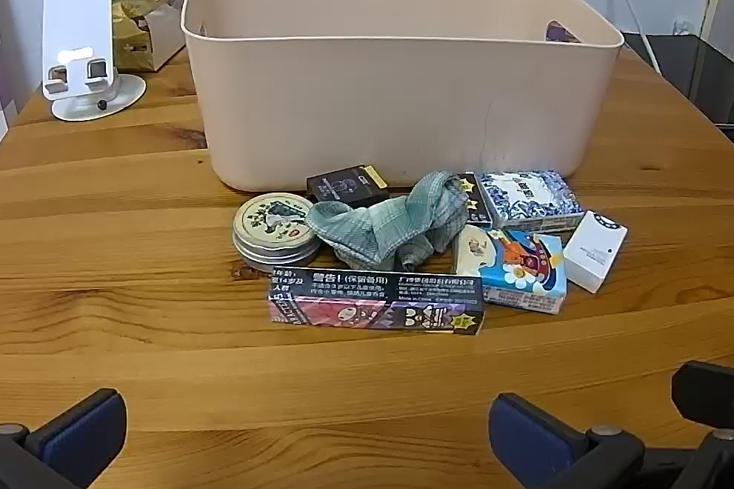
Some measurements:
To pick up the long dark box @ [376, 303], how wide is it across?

3.0 centimetres.

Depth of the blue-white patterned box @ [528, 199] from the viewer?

33.6 centimetres.

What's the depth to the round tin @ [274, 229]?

31.9 centimetres.

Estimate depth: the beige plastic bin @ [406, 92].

30.6 centimetres.

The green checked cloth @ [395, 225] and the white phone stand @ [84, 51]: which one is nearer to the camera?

The green checked cloth.

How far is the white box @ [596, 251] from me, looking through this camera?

31.0 centimetres.

